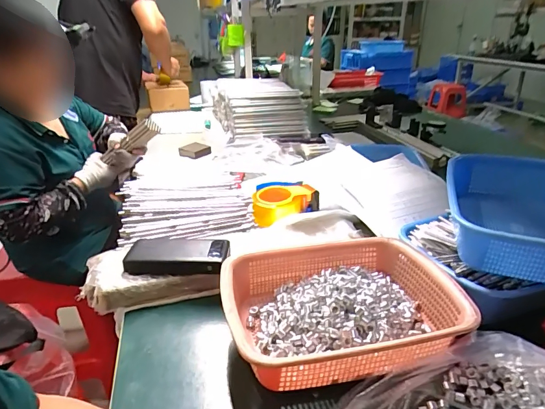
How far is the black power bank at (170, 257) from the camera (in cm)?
59.9
